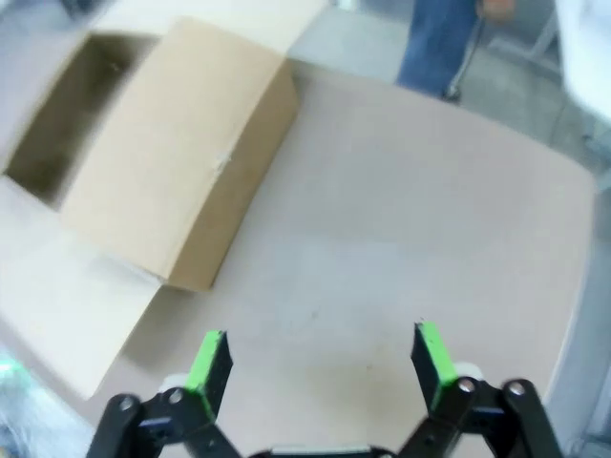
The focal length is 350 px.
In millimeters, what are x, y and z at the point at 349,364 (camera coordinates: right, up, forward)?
(46, -134, 341)

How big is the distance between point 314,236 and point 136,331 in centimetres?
24.9

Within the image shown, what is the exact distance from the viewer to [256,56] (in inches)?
11.87

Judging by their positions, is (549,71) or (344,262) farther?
(549,71)

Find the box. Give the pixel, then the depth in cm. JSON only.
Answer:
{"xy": [172, 162], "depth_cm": 27.9}

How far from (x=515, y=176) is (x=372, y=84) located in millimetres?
214

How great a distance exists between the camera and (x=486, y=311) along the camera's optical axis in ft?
1.09

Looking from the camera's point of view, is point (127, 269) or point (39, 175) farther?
point (39, 175)

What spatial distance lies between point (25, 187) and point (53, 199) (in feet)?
0.18

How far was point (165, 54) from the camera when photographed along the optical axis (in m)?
0.28

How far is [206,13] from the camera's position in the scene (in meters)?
0.35

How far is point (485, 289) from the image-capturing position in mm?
338

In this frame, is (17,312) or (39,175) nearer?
(17,312)

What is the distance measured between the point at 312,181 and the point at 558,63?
5.754ft

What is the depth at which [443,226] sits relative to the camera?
0.36m

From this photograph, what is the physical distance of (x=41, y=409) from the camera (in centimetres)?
118.0

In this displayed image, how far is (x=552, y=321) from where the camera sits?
317mm

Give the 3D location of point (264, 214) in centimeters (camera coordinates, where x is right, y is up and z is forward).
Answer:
(-4.7, 2.6, 38.8)
